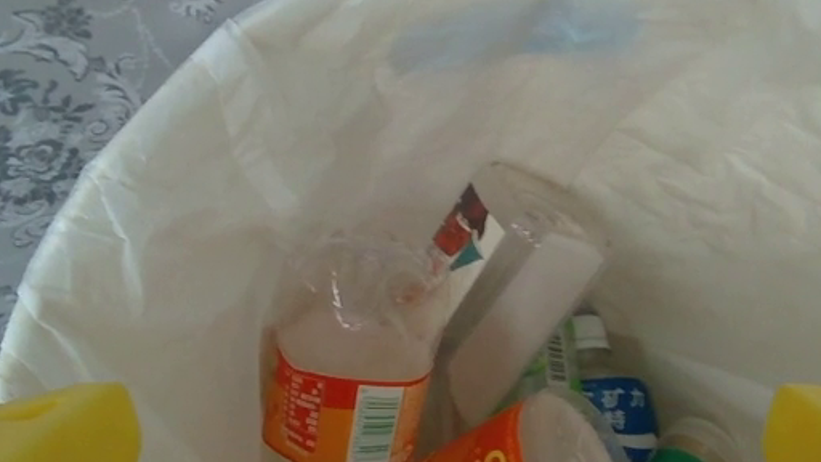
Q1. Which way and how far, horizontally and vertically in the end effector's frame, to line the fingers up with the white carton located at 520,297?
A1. 1.2 inches right; 3.3 inches down.

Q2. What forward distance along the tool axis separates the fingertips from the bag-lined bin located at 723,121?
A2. 6.0 inches.

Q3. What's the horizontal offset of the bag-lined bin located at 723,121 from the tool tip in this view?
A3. 4.0 inches right.

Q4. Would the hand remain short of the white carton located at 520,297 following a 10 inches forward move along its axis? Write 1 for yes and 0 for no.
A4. 0

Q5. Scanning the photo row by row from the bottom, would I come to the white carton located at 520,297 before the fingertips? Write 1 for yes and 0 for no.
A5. 0.

